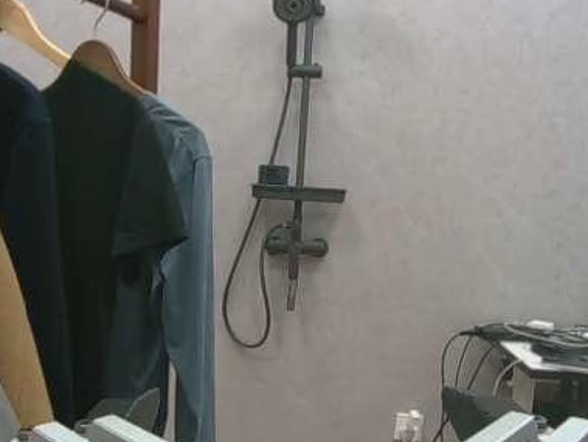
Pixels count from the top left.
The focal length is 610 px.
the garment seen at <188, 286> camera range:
0.89 m
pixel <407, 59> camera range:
1.92 m
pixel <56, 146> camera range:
0.81 m
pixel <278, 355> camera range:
1.95 m
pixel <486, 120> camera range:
1.91 m
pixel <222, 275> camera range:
1.95 m
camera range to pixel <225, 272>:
1.95 m
